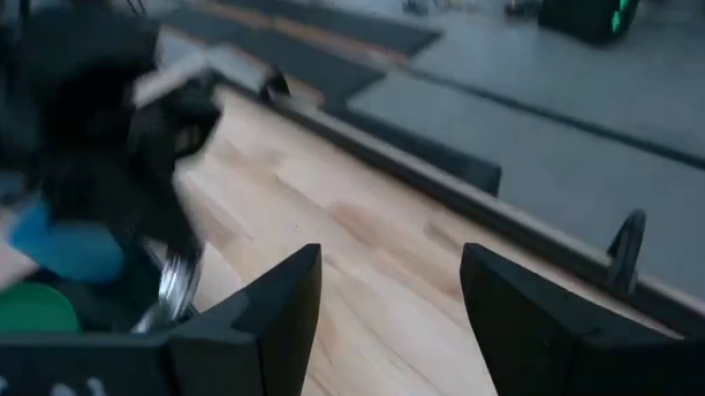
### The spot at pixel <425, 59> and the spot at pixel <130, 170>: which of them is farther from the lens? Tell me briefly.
Farther: the spot at pixel <425, 59>

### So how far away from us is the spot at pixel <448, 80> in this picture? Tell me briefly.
Approximately 2.15 metres.

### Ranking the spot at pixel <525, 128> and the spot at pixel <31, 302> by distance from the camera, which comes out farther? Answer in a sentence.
The spot at pixel <525, 128> lies farther out.

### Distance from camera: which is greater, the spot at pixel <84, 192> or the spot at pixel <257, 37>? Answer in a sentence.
I'd go with the spot at pixel <257, 37>.

